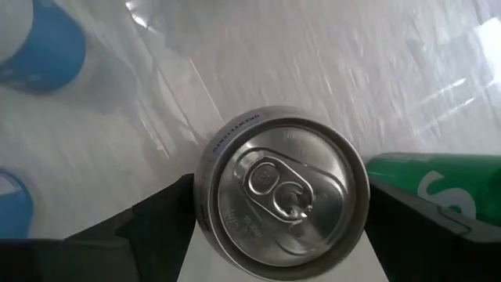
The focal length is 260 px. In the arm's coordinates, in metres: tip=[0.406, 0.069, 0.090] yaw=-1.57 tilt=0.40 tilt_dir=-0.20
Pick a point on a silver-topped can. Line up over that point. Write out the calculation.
Silver-topped can: at (286, 192)
Going straight down, the gripper lands at: (280, 185)
Error right in the picture ~ -0.002 m
Error up in the picture ~ 0.001 m
Picture right, in the arm's axes = (cos(yaw), sin(yaw)) = (cos(-1.57), sin(-1.57)) = (0.001, -1.000)
Picture up, in the arm's axes = (-sin(yaw), cos(yaw)) = (1.000, 0.001)
Move = error right * picture right + error up * picture up = -0.002 * (0.001, -1.000) + 0.001 * (1.000, 0.001) = (0.001, 0.002) m
Target = tip + move = (0.406, 0.069) + (0.001, 0.002) = (0.407, 0.071) m
Length of the move = sqrt(0.001**2 + 0.002**2) = 0.002 m
Already lined up (within 0.02 m)? 0.002 < 0.02, so yes
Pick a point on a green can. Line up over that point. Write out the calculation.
Green can: at (438, 188)
Going straight down, the gripper lands at: (280, 185)
Error right in the picture ~ 0.088 m
Error up in the picture ~ -0.004 m
Picture right, in the arm's axes = (cos(yaw), sin(yaw)) = (cos(-1.57), sin(-1.57)) = (0.001, -1.000)
Picture up, in the arm's axes = (-sin(yaw), cos(yaw)) = (1.000, 0.001)
Move = error right * picture right + error up * picture up = 0.088 * (0.001, -1.000) + (-0.004) * (1.000, 0.001) = (-0.004, -0.088) m
Target = tip + move = (0.406, 0.069) + (-0.004, -0.088) = (0.402, -0.019) m
Length of the move = sqrt((-0.004)**2 + (-0.088)**2) = 0.088 m
Already lined up (within 0.02 m)? 0.088 >= 0.02, so no
